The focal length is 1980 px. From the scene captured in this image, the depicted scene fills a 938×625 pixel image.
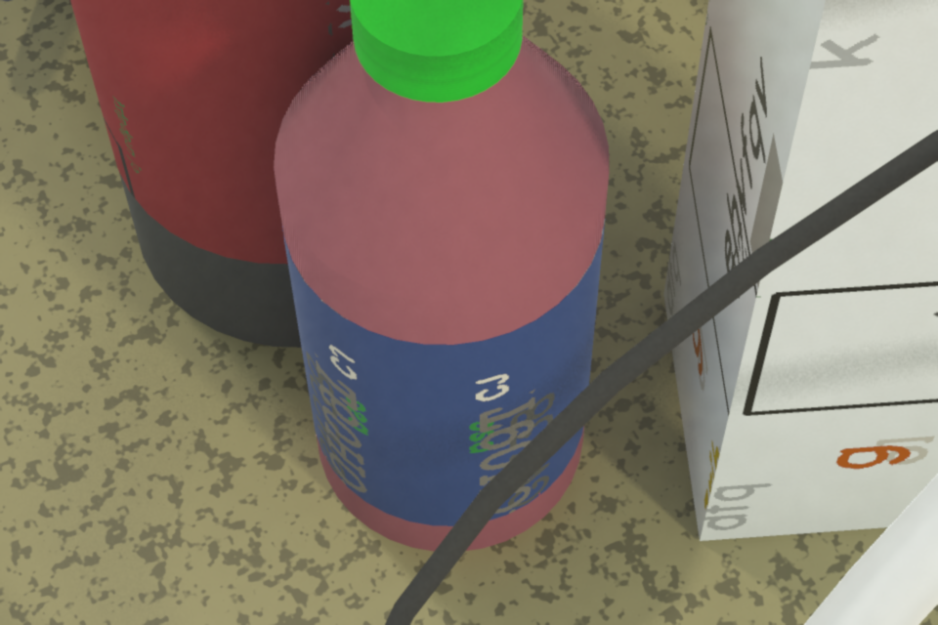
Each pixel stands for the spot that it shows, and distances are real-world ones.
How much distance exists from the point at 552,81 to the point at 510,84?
18 mm

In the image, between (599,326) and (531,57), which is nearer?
(531,57)

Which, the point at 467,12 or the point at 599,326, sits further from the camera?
the point at 599,326

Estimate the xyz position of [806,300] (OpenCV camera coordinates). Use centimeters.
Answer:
(6.4, -0.2, 37.4)

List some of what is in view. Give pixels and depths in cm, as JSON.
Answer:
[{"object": "bottle", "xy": [442, 261], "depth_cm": 36.4}]

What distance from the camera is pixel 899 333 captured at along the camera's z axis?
388 mm

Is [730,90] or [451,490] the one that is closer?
[730,90]

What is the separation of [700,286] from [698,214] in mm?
16

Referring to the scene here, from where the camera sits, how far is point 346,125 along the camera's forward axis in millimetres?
361

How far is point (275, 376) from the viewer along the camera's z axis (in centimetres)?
49.3

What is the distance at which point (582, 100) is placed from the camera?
1.258 feet

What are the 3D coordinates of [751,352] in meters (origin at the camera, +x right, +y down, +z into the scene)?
(0.056, 0.008, 0.390)

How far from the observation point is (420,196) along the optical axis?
358 millimetres

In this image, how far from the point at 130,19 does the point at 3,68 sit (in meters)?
0.16

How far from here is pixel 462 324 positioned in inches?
14.83

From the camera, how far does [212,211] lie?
44.8cm

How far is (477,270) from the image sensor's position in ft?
1.20

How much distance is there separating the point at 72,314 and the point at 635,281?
0.14m
